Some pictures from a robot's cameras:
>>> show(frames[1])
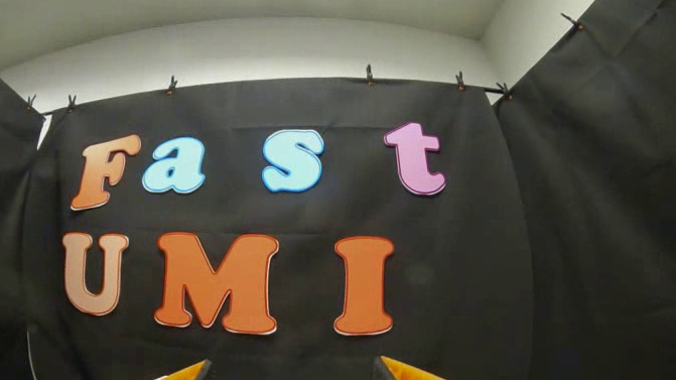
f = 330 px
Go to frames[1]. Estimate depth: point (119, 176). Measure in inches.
34.7 in
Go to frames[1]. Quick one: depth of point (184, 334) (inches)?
28.0 in
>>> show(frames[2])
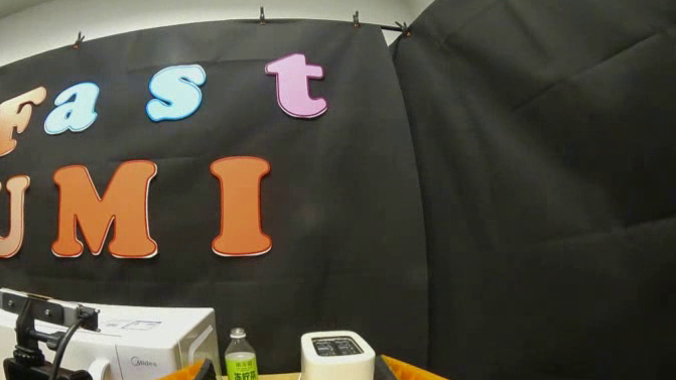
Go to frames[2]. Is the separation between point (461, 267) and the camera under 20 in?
No
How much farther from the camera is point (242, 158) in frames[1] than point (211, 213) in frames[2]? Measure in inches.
6.1 in
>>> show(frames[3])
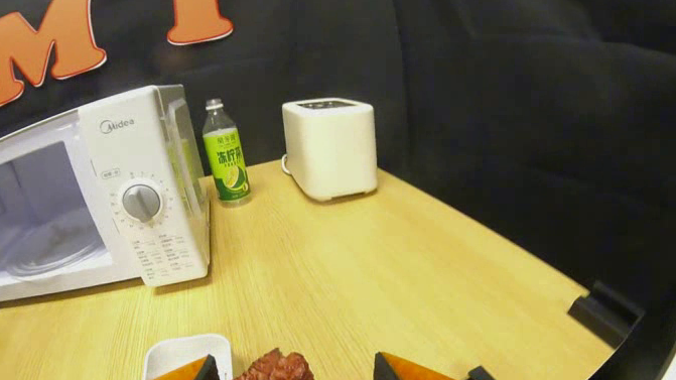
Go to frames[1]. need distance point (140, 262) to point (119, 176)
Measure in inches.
13.8 in
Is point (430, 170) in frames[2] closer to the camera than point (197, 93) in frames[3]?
No
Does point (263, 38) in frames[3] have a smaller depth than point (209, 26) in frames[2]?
Yes
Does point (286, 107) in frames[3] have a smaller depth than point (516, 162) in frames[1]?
Yes
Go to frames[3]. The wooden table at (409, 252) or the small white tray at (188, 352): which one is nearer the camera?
The small white tray
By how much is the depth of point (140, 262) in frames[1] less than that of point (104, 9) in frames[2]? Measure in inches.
22.9 in
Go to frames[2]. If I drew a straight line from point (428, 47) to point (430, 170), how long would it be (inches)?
20.1 in
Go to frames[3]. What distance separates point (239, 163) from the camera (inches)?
20.9 in
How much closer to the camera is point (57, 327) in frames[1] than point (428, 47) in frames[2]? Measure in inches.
16.5 in
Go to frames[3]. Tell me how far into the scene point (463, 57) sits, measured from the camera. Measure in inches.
27.3 in
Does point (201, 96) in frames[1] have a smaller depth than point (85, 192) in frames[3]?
No
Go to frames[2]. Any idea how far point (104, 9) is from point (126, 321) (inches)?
88.1 in
